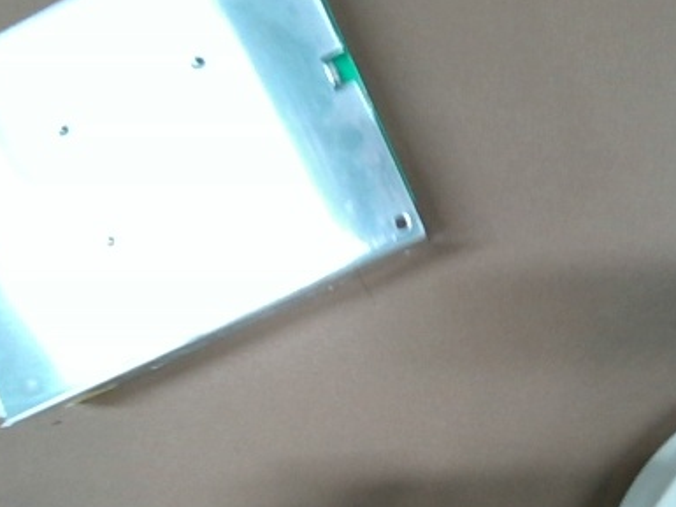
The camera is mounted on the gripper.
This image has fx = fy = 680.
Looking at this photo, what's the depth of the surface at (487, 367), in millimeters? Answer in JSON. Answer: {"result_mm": 210}
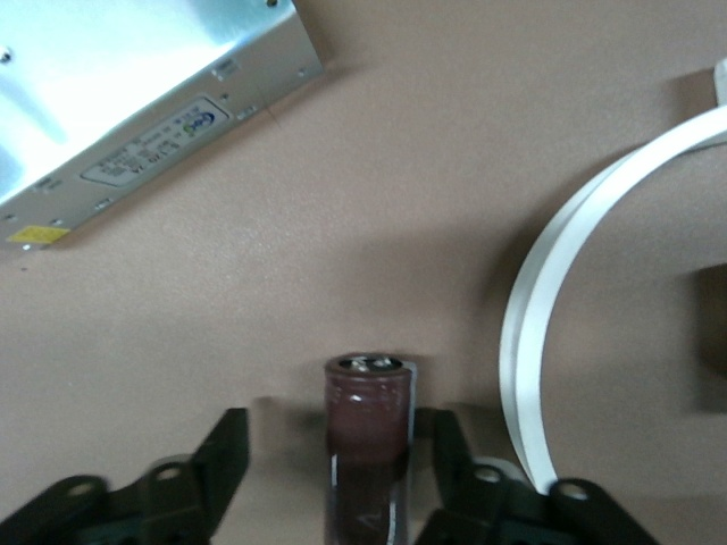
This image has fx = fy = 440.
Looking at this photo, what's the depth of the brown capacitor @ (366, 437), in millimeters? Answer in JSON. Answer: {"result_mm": 128}
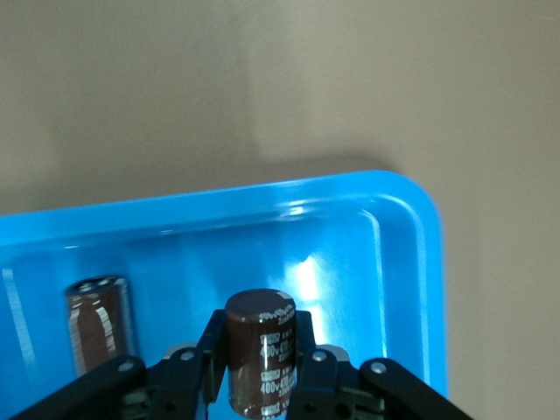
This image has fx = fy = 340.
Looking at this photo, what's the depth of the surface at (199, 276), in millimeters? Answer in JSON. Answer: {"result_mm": 199}
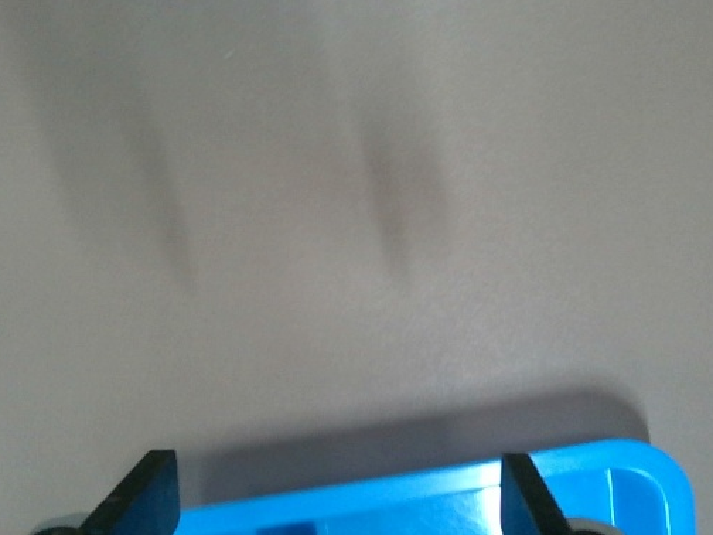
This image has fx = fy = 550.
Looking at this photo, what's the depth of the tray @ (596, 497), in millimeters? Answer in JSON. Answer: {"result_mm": 266}
